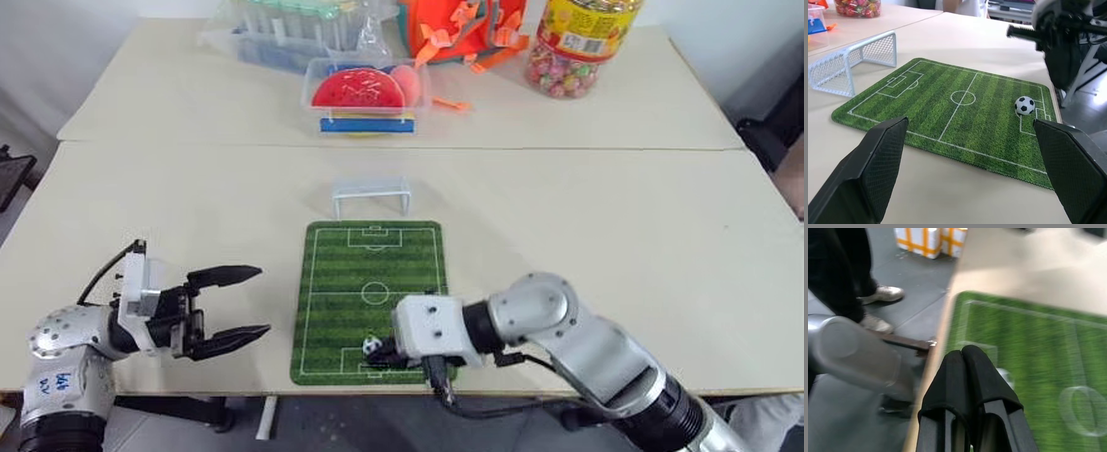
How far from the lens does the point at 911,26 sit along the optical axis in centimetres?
54.6

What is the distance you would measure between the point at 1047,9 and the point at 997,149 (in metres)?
0.169

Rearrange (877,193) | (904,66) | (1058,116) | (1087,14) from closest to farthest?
(877,193) → (1087,14) → (1058,116) → (904,66)

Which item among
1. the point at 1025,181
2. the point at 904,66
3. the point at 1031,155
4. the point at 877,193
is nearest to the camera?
the point at 877,193

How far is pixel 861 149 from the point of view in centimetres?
6.5

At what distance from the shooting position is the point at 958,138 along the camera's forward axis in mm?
177

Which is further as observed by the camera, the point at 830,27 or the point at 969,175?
the point at 830,27

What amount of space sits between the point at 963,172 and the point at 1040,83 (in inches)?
8.82

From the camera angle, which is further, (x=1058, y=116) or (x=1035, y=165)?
(x=1058, y=116)

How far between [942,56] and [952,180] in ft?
0.891

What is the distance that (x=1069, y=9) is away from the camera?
0.639 ft

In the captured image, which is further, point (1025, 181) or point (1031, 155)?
point (1031, 155)

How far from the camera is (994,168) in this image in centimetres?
15.2

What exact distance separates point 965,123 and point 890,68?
6.81 inches

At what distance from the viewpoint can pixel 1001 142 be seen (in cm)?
17.8

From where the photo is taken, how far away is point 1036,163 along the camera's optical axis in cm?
16.1

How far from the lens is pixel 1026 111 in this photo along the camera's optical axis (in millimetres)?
217

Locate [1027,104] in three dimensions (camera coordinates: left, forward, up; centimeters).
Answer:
(-8.1, 21.7, 0.9)

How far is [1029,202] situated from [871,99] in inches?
7.58

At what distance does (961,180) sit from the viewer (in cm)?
14.3

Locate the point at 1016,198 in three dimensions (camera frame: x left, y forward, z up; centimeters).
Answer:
(-4.3, 13.4, -6.3)

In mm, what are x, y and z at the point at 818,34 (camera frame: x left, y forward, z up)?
(249, 333, 140)

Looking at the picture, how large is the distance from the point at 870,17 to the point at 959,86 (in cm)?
50.6
